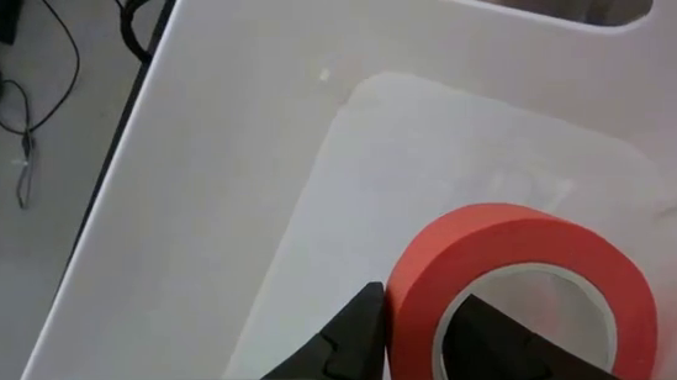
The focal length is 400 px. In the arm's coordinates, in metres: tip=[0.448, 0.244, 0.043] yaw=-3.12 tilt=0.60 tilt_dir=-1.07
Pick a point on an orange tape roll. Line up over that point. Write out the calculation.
Orange tape roll: pixel (490, 238)
Where the gripper would land: (408, 295)
Offset right in the picture ≈ 0.023 m
Offset up in the picture ≈ 0.012 m
Picture right, in the arm's axes = (cos(yaw), sin(yaw)) = (cos(-3.12), sin(-3.12)) = (-1.000, -0.022)
Picture up, in the arm's axes = (-sin(yaw), cos(yaw)) = (0.022, -1.000)
Move = offset right × picture right + offset up × picture up = 0.023 × (-1.000, -0.022) + 0.012 × (0.022, -1.000) = (-0.023, -0.013) m
Goal = tip + move = (0.448, 0.244) + (-0.023, -0.013) = (0.425, 0.231) m
Length of the move = √((-0.023)² + (-0.013)²) = 0.026 m
Lined up already (within 0.02 m)? 0.026 ≥ 0.02, so no
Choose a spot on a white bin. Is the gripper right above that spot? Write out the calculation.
White bin: pixel (641, 88)
Where the gripper would land: (408, 295)
Offset right in the picture ≈ 0.071 m
Offset up in the picture ≈ 0.065 m
Picture right, in the arm's axes = (cos(yaw), sin(yaw)) = (cos(-3.12), sin(-3.12)) = (-1.000, -0.022)
Picture up, in the arm's axes = (-sin(yaw), cos(yaw)) = (0.022, -1.000)
Move = offset right × picture right + offset up × picture up = 0.071 × (-1.000, -0.022) + 0.065 × (0.022, -1.000) = (-0.070, -0.067) m
Goal = tip + move = (0.448, 0.244) + (-0.070, -0.067) = (0.378, 0.177) m
Length of the move = √((-0.070)² + (-0.067)²) = 0.097 m
Lined up (within 0.02 m)? 0.097 ≥ 0.02, so no
